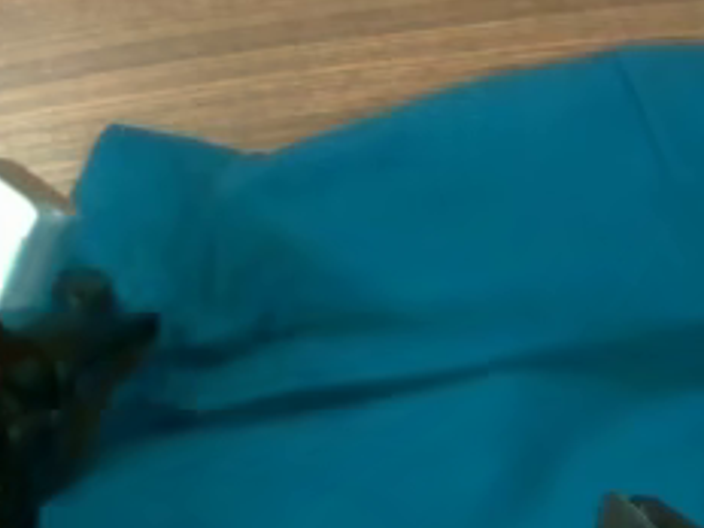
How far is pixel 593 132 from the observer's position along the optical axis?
1.330 ft

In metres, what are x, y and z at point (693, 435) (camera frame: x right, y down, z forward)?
(0.123, 0.061, 0.371)

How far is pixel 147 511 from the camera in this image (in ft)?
1.31

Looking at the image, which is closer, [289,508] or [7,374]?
[7,374]

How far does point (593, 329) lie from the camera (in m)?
0.39

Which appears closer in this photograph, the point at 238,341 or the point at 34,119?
the point at 238,341

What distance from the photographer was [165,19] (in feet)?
1.48

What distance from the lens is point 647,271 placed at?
0.39m

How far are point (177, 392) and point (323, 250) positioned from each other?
0.09 meters

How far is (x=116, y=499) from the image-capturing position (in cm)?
40.2

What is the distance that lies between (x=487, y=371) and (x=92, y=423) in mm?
154

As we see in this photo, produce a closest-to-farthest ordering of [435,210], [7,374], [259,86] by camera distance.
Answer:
[7,374], [435,210], [259,86]

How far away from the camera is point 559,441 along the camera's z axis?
382mm

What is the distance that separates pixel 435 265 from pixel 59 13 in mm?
221

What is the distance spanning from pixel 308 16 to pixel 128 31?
0.09 m

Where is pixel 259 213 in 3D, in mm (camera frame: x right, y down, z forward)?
(-40, -22, 416)

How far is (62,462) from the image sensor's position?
0.35 meters

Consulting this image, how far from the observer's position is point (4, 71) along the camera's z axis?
459 mm

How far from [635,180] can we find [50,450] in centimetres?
24.5

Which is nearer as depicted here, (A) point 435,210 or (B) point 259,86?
(A) point 435,210

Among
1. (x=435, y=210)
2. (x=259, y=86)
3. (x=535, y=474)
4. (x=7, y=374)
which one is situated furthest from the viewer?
(x=259, y=86)

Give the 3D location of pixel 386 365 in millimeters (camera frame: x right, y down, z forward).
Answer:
(13, 40, 400)

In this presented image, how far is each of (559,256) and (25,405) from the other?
0.693ft
